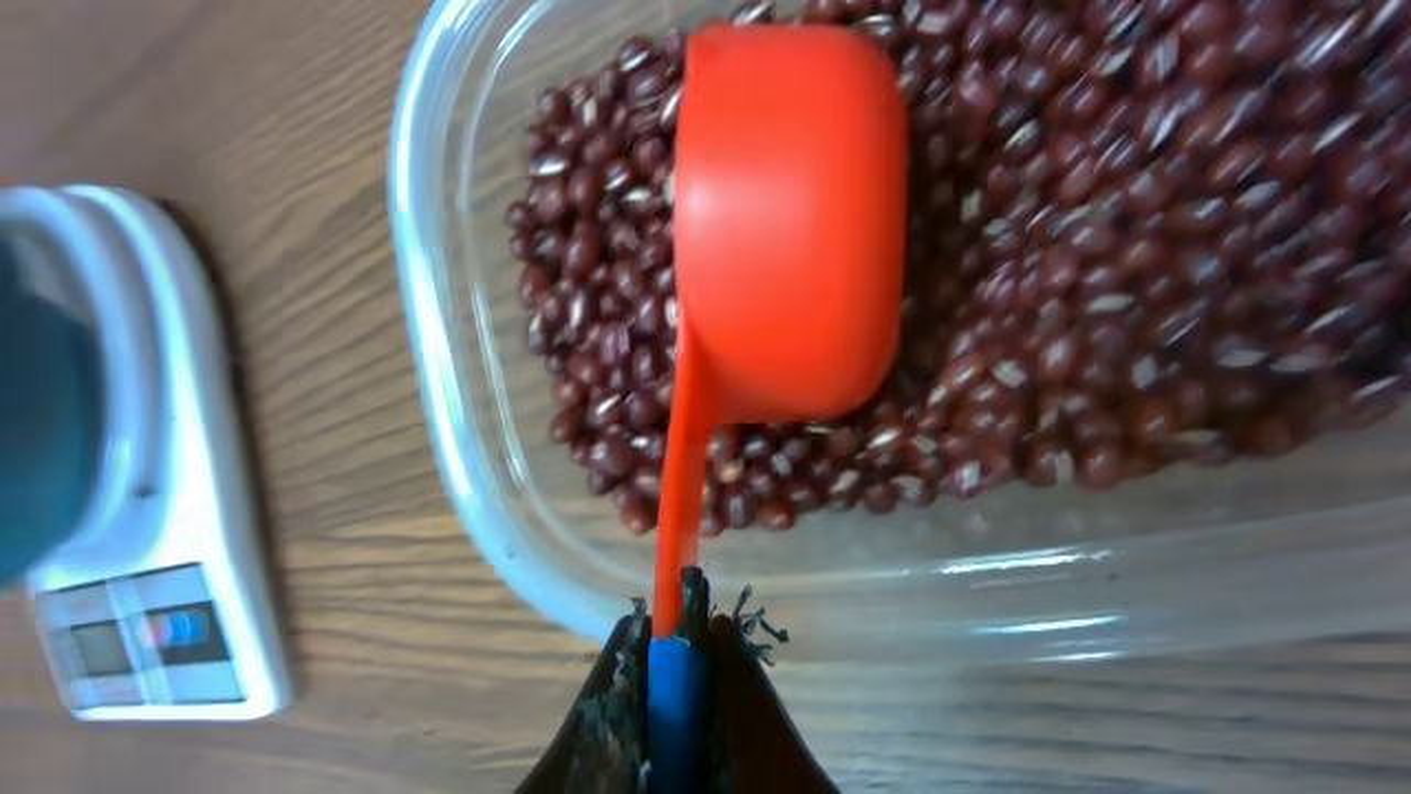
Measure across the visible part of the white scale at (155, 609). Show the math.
Physical span ≈ 21.1 cm
Edge pixels: (73, 189), (176, 717)
Span in the image = √((176 - 73)² + (717 - 189)²) = 538 px
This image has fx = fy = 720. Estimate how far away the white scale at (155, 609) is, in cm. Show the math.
Depth = focal length × physical span / span in the image = 720 × 21.1 / 538 = 28.2 cm
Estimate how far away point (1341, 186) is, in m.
0.092
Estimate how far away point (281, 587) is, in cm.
27.3
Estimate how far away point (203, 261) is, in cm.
28.7
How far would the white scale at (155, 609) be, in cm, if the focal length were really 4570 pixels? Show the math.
Depth = focal length × physical span / span in the image = 4570 × 21.1 / 538 = 179.2 cm
